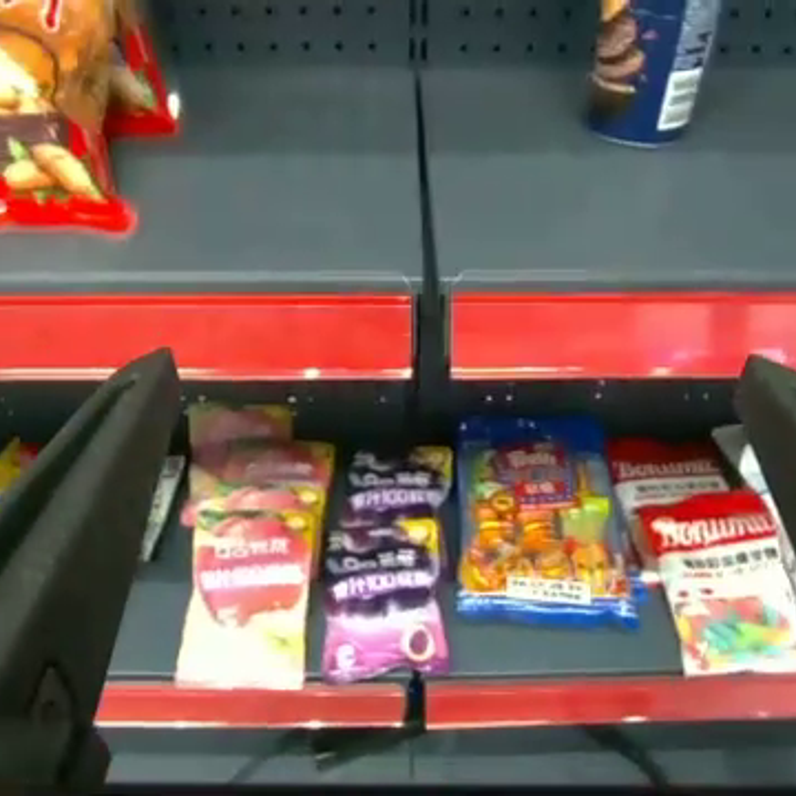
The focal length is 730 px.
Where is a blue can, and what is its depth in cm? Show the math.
Pixel: (657, 36)
Opposite edges: (596, 64), (701, 75)
Size in pixels = √((701 − 596)² + (75 − 64)²) = 106 px
Physical size ≈ 5.9 cm
Depth = focal length × physical size / size in pixels = 730 × 5.9 / 106 = 40.6 cm
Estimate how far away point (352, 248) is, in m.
0.34
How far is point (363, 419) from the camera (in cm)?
78.8
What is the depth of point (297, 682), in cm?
60.3
